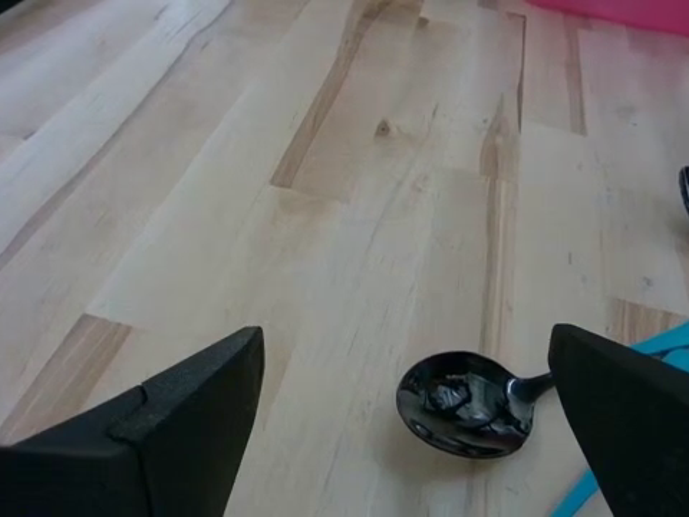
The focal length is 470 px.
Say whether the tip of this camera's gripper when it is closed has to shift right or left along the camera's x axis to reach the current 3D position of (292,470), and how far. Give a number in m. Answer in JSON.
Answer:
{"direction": "left", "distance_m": 0.033}

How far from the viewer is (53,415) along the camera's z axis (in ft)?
0.555

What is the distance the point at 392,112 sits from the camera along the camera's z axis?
0.293 meters

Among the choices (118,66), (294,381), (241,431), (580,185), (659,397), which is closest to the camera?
(659,397)

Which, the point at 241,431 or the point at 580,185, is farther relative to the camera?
the point at 580,185

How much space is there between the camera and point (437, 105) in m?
0.300

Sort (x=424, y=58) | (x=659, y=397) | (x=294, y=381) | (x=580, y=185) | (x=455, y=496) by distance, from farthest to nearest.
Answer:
(x=424, y=58)
(x=580, y=185)
(x=294, y=381)
(x=455, y=496)
(x=659, y=397)

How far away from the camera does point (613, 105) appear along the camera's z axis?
0.317m

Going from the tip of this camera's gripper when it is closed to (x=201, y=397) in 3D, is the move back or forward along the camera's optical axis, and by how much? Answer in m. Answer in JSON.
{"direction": "back", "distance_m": 0.033}

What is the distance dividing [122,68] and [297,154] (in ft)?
0.443

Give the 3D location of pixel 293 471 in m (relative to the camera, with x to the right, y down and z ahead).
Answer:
(-0.018, 0.075, 0.162)

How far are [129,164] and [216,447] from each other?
8.13 inches

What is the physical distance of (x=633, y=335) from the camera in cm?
20.4

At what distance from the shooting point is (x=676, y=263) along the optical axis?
0.232 metres

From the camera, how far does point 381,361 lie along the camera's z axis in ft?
0.622

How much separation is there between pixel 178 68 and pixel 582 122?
26.7cm

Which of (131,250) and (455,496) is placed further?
(131,250)

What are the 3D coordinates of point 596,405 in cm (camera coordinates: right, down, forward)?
(4.8, 2.8, 8.6)

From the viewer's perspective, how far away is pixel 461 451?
151 mm

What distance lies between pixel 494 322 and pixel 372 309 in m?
0.055

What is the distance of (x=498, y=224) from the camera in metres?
0.240

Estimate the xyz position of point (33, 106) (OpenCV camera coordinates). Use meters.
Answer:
(-0.176, -0.086, 0.271)

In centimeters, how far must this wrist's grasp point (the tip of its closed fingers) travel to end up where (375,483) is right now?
7.9

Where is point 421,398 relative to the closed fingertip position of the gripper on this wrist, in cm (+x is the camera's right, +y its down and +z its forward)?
(1.0, 2.5, 4.1)

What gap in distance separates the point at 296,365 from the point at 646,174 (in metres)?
0.241

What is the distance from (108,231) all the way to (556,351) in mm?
200

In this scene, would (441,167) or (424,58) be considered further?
(424,58)
